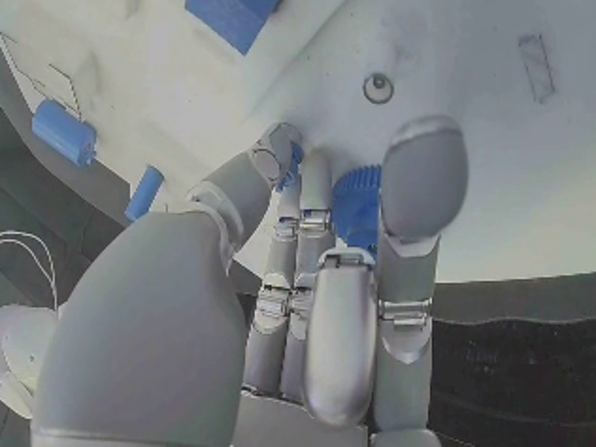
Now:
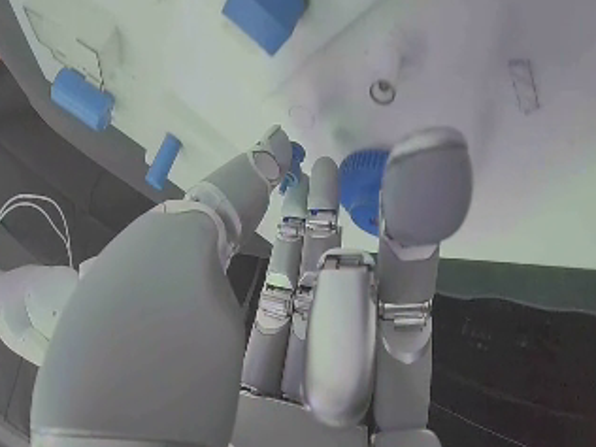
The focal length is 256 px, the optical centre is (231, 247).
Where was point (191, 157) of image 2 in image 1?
[173, 189]
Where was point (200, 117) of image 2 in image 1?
[180, 146]
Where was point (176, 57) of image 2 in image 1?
[151, 79]
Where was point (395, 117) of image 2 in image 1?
[393, 117]
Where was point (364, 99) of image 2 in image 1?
[358, 98]
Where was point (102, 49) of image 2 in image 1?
[76, 75]
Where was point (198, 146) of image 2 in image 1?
[180, 177]
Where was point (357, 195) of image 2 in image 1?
[353, 220]
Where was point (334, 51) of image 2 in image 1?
[320, 51]
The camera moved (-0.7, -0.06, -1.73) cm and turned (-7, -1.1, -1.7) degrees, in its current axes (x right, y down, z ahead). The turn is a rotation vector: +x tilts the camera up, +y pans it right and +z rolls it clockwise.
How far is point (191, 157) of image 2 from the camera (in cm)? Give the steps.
In image 1: (173, 189)
Lens distortion: too large to triangulate
Depth by eye ~ 24.4 cm
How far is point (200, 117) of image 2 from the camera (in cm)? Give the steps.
In image 1: (180, 146)
Lens distortion: too large to triangulate
Depth by eye ~ 17.8 cm
